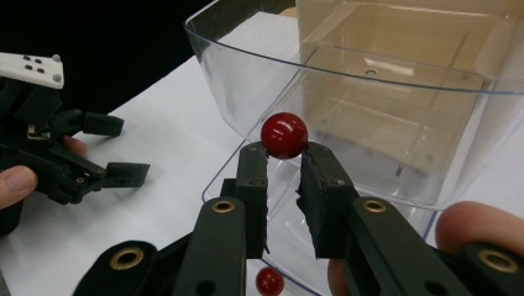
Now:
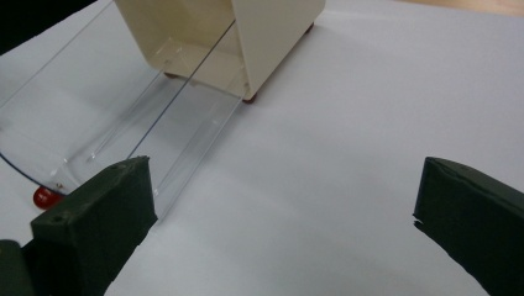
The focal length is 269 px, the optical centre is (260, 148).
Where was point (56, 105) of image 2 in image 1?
[204, 154]
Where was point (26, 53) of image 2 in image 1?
[159, 95]
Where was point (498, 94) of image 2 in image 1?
out of view
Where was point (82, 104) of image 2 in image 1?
[231, 155]
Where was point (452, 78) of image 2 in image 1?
out of view
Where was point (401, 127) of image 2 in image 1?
out of view
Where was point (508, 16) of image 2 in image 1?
out of view
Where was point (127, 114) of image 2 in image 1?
[285, 172]
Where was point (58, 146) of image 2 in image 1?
hidden
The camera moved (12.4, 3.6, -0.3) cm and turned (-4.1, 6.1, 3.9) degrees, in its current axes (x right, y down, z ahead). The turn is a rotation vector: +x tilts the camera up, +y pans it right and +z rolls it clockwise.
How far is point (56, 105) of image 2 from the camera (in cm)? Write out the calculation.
Same point in image 1: (204, 154)
Lens distortion: small
Without the rotation = (204, 154) rotated by (4.1, -6.1, -3.9) degrees = (173, 140)
Parallax in x = 173 - 56 = 117 px
Pixels from centre = 173 - 260 = -87 px
Depth = (focal length * move right - pixels from centre * move ahead) / parallax = (269 * 12.4 - (-87) * (-0.3)) / 117 = (3335.6 - 26.1) / 117 = 3309.5 / 117 = 28.3 cm
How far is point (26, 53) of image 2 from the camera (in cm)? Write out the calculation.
Same point in image 1: (159, 95)
Lens distortion: small
Without the rotation = (159, 95) rotated by (4.1, -6.1, -3.9) degrees = (118, 80)
Parallax in x = 118 - 26 = 92 px
Pixels from centre = 118 - 260 = -142 px
Depth = (focal length * move right - pixels from centre * move ahead) / parallax = (269 * 12.4 - (-142) * (-0.3)) / 92 = (3335.6 - 42.6) / 92 = 3293 / 92 = 35.8 cm
